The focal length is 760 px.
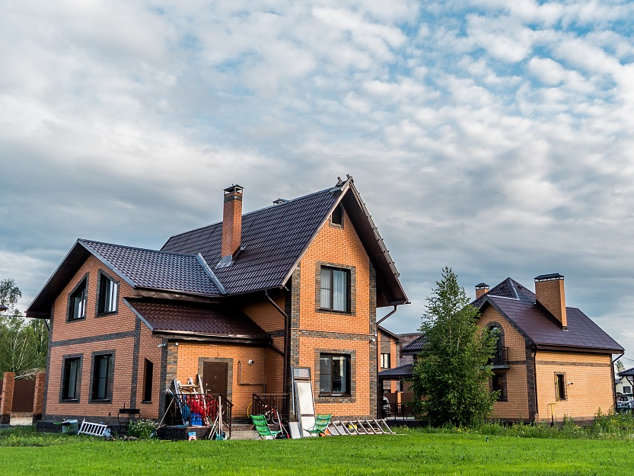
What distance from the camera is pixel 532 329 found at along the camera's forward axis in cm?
3174

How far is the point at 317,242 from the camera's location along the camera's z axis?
77.4ft

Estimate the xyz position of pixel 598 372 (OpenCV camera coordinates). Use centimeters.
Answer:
(1292, 615, 3428)

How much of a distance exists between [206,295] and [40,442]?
21.9ft

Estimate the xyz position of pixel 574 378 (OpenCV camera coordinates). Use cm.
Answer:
(1124, 612, 3272)

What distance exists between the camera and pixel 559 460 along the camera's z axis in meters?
12.9

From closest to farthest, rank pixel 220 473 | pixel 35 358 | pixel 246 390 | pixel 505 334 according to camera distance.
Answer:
pixel 220 473, pixel 246 390, pixel 505 334, pixel 35 358

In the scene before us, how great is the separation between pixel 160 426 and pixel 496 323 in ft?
56.5

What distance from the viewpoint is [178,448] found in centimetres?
1592

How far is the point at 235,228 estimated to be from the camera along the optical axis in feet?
83.4

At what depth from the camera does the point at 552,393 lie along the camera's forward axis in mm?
31497

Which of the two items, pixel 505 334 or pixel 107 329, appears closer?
pixel 107 329

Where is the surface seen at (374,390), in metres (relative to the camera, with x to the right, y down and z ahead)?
(1.87, 4.88, 24.41)

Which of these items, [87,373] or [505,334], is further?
[505,334]

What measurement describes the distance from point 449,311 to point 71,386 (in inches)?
506

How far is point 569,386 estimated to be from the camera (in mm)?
32372

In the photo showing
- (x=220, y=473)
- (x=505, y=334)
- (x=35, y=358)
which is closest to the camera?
(x=220, y=473)

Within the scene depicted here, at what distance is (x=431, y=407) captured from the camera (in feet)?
84.3

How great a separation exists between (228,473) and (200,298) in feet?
41.2

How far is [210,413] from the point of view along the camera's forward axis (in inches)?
799

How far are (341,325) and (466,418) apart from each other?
548 cm

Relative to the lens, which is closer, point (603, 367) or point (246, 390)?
point (246, 390)

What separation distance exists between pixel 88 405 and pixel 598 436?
50.1ft
